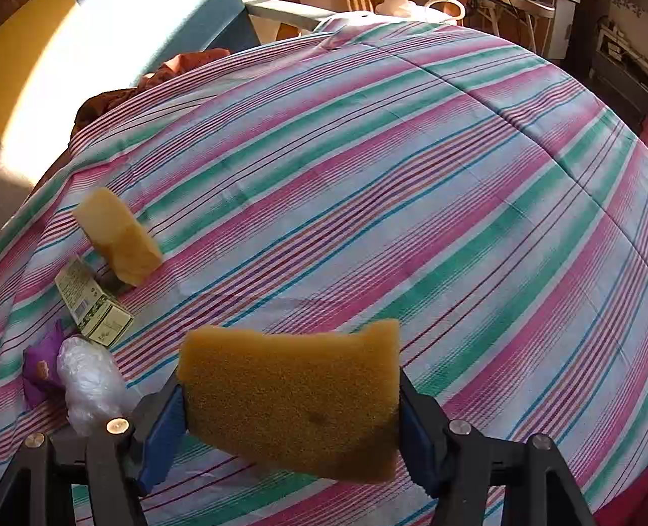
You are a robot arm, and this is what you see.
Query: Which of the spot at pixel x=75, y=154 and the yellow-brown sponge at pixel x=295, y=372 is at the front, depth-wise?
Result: yellow-brown sponge at pixel x=295, y=372
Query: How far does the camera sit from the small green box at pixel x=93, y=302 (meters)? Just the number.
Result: 0.158
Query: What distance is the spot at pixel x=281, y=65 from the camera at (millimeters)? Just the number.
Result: 377
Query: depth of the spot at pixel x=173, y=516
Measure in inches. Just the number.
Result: 4.6
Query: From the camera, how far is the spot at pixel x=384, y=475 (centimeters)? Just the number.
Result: 8.3
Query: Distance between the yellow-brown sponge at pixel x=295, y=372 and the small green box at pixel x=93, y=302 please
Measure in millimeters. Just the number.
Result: 155
